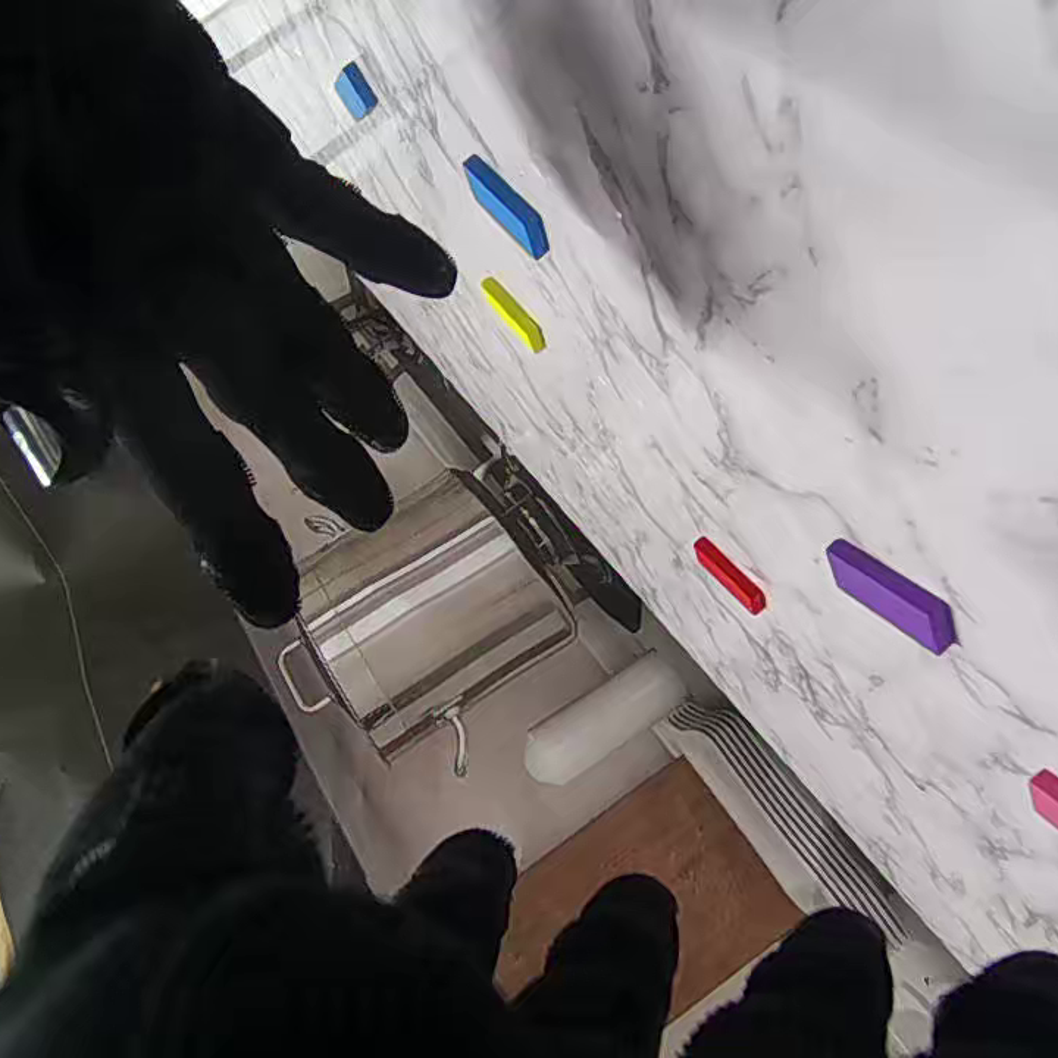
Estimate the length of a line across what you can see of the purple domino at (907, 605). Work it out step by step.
Physical size ≈ 4.5 cm
Opposite edges: (828, 551), (954, 637)
Size in pixels = sqrt((954 - 828)^2 + (637 - 551)^2) = 153 px
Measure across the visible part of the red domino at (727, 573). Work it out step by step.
Physical size ≈ 4.6 cm
Opposite edges: (695, 542), (763, 608)
Size in pixels = sqrt((763 - 695)^2 + (608 - 542)^2) = 95 px
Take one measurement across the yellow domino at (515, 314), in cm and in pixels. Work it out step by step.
Physical size ≈ 4.9 cm
Opposite edges: (484, 281), (545, 347)
Size in pixels = sqrt((545 - 484)^2 + (347 - 281)^2) = 90 px
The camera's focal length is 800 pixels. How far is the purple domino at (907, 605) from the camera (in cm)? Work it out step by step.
Depth = focal length * physical size / size in pixels = 800 * 4.5 / 153 = 23.5 cm
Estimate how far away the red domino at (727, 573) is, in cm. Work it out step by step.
Depth = focal length * physical size / size in pixels = 800 * 4.6 / 95 = 38.7 cm
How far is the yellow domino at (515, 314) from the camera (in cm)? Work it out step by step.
Depth = focal length * physical size / size in pixels = 800 * 4.9 / 90 = 43.6 cm
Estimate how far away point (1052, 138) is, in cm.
10.9
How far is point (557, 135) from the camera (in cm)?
24.2
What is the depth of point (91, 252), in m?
0.183
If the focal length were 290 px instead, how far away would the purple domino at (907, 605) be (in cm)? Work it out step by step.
Depth = focal length * physical size / size in pixels = 290 * 4.5 / 153 = 8.5 cm
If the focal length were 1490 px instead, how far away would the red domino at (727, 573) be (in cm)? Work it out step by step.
Depth = focal length * physical size / size in pixels = 1490 * 4.6 / 95 = 72.1 cm
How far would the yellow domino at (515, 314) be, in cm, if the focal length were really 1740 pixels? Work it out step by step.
Depth = focal length * physical size / size in pixels = 1740 * 4.9 / 90 = 94.7 cm
